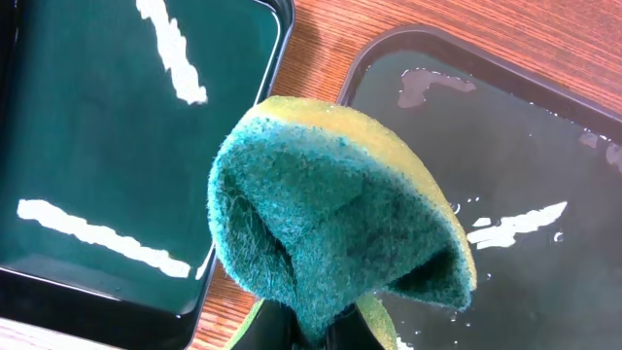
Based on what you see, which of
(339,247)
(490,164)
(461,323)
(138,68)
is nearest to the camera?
(339,247)

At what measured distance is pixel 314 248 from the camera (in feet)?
0.243

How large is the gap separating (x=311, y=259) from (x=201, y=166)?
0.607 feet

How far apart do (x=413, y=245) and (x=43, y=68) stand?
271 mm

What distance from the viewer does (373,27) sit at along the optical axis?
0.733ft

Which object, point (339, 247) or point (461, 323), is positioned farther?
point (461, 323)

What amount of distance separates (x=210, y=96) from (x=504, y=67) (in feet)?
0.693

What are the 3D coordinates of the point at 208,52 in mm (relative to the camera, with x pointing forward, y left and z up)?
(220, 73, 86)

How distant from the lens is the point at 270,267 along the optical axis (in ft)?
0.250

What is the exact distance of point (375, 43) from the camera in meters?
0.212

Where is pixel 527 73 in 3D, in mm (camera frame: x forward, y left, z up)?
(234, -161, 77)

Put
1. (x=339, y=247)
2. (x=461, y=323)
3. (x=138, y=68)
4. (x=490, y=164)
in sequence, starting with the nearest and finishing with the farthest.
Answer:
1. (x=339, y=247)
2. (x=138, y=68)
3. (x=490, y=164)
4. (x=461, y=323)

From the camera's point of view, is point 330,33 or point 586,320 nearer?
point 330,33

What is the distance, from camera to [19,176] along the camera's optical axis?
23.1 cm

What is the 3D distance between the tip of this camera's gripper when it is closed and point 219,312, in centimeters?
20.4

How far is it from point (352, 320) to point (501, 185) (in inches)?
9.22

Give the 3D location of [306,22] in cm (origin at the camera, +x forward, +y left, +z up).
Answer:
(22.1, 0.4, 10.8)

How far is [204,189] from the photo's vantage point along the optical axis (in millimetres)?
241

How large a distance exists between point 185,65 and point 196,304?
18.6 centimetres

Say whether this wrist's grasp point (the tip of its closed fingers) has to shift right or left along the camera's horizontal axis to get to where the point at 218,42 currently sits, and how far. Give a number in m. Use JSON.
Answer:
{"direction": "left", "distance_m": 0.064}

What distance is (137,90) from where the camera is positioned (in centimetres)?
22.3

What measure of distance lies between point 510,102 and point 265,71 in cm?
18.4

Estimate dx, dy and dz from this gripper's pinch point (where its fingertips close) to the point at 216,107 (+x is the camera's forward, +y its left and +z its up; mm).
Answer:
(133, 68, 83)

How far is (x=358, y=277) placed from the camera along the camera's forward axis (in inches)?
2.73

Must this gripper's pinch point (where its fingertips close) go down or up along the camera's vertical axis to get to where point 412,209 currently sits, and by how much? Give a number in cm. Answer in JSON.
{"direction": "up", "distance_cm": 2.7}

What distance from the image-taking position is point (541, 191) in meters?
0.253
